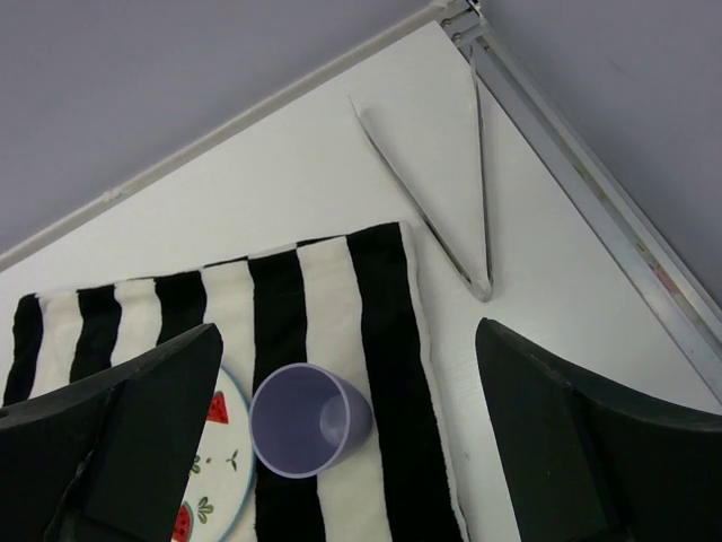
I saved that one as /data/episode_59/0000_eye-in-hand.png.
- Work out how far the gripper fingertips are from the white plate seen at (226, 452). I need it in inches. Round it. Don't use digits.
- Thirteen inches
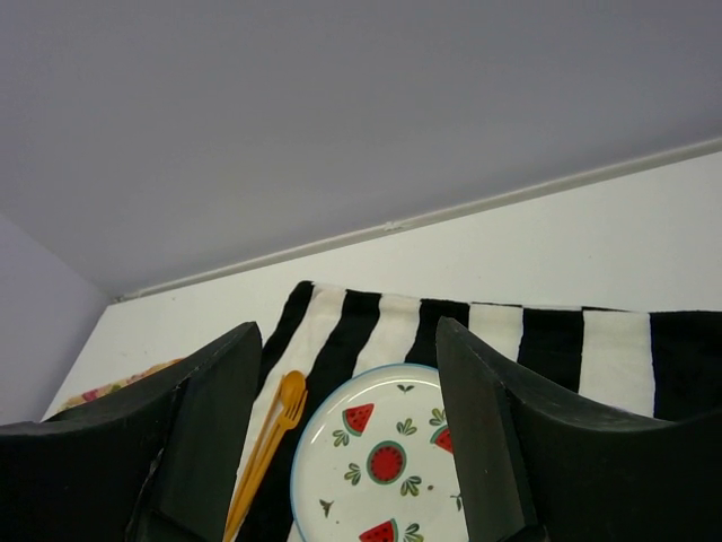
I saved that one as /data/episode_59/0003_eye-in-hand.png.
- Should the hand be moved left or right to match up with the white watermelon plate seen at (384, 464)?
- Right
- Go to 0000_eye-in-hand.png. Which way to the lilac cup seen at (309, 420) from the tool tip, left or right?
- Left
